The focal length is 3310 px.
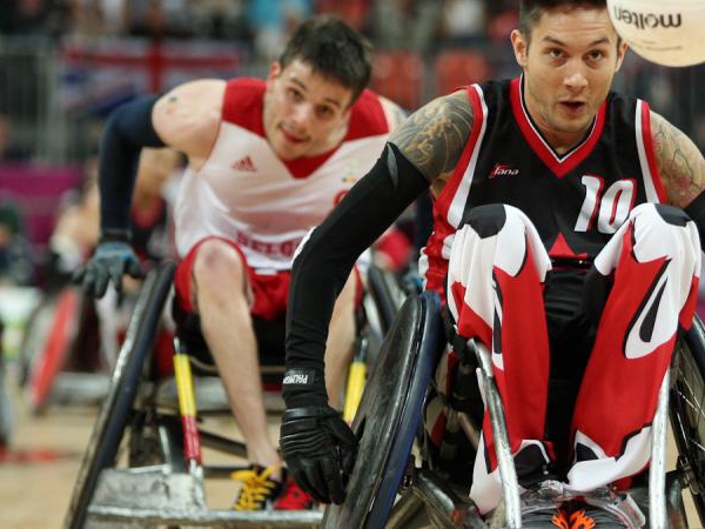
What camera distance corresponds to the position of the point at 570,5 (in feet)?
23.4

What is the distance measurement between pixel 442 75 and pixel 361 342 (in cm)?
1907

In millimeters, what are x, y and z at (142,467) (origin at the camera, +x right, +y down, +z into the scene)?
(-633, 612, 9998)

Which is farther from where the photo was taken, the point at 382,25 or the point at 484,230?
the point at 382,25

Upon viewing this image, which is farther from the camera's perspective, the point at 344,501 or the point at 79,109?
the point at 79,109

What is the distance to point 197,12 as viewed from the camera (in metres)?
31.6

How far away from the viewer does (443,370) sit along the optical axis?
723 cm

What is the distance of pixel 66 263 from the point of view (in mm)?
23455

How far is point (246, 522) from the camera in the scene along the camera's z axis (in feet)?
28.0

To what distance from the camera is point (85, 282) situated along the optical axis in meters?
10.3

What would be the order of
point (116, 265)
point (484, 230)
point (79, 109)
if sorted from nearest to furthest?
point (484, 230)
point (116, 265)
point (79, 109)

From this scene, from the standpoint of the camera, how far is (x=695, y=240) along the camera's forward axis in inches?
259

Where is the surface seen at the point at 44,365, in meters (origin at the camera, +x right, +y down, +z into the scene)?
(-2.08, 0.68, 22.35)

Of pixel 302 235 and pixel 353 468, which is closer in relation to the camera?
pixel 353 468

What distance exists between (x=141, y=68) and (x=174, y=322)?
1907 cm

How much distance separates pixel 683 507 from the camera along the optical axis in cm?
709

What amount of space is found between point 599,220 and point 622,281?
727mm

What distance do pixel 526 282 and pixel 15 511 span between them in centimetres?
676

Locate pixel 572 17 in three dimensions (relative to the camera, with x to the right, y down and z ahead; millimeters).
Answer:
(474, -532, 7121)

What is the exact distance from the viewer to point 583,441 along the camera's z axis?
6641 millimetres

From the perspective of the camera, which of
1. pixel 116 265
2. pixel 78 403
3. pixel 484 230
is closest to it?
pixel 484 230

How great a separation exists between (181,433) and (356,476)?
3687 mm

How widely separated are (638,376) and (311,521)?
2.12 m
